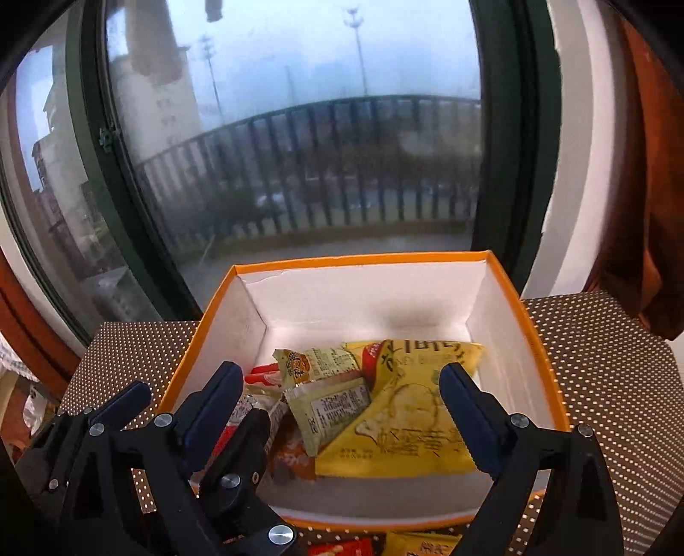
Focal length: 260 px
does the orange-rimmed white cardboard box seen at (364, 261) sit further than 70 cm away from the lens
nope
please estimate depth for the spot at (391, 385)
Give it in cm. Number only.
18.5
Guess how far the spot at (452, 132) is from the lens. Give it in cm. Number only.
35.9
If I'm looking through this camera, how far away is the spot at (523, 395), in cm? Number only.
17.0
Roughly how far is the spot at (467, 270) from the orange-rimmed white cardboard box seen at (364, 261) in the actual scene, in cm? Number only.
11.5
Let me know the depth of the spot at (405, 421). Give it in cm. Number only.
16.7
